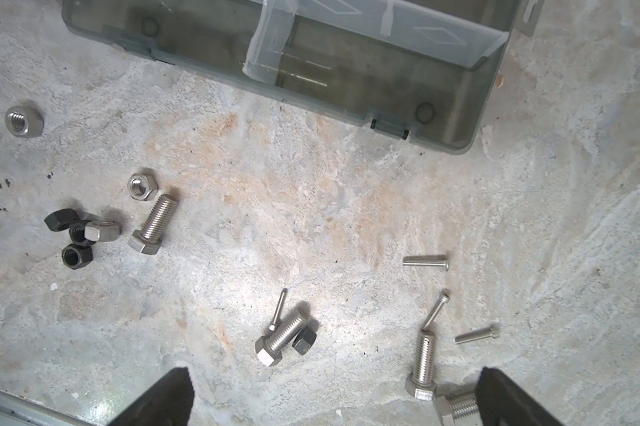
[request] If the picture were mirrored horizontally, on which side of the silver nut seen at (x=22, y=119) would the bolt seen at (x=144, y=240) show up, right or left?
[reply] Left
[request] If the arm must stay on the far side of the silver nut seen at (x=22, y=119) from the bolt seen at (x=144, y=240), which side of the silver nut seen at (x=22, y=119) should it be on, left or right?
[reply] Left
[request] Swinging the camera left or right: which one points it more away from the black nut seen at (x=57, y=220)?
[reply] Right
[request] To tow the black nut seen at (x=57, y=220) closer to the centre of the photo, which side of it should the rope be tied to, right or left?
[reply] Right
